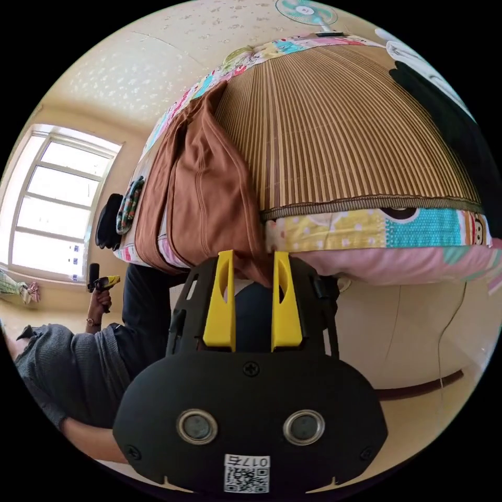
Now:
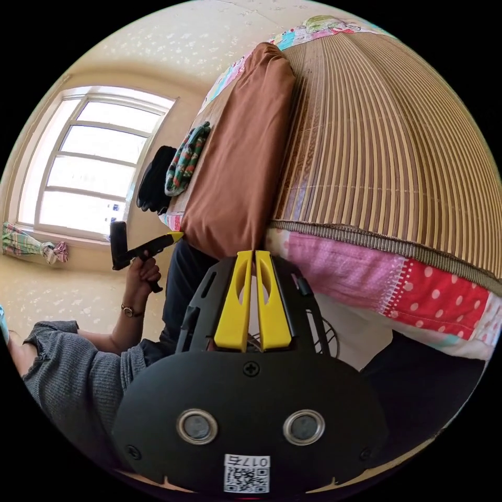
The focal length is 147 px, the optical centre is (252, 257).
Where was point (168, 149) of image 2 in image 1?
[117, 196]
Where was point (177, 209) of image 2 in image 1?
[127, 243]
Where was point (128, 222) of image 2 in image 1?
[88, 261]
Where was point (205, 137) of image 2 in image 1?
[140, 188]
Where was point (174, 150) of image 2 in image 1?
[121, 197]
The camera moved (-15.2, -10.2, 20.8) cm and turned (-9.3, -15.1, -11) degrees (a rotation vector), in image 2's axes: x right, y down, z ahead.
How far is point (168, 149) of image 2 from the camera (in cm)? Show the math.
Same point in image 1: (117, 196)
Lens distortion: too large to triangulate
Depth ~ 54.2 cm
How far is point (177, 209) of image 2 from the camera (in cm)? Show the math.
Same point in image 1: (127, 243)
Lens distortion: too large to triangulate
Depth ~ 49.3 cm
